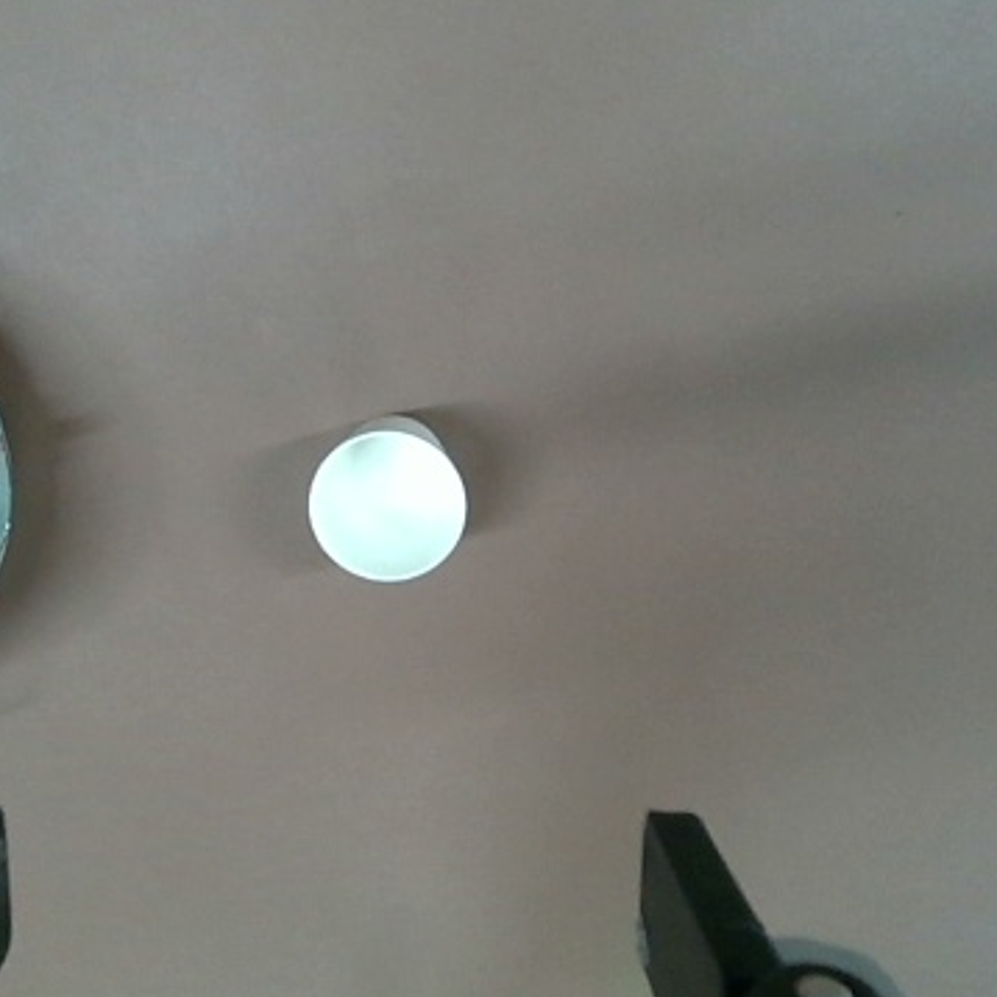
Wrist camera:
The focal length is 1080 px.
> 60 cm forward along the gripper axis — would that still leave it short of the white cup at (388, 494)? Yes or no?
No.
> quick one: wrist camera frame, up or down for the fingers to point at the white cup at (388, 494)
up
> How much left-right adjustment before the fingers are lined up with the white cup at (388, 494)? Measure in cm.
0.7 to the right
